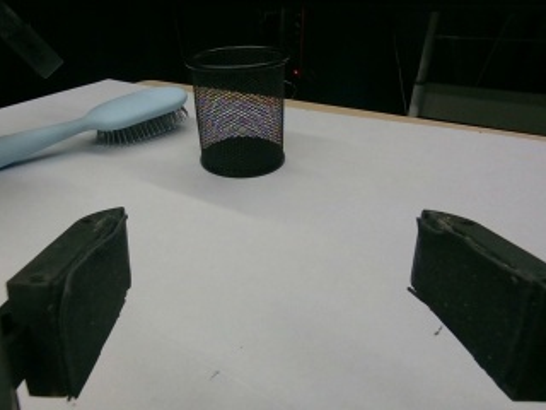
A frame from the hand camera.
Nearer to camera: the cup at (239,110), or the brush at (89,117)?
the cup
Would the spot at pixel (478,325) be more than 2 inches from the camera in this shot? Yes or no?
yes
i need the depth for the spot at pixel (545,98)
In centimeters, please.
146 centimeters
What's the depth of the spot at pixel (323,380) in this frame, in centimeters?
17 centimeters
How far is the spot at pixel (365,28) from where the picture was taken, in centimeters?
171 centimeters
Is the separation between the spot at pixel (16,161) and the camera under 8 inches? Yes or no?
no
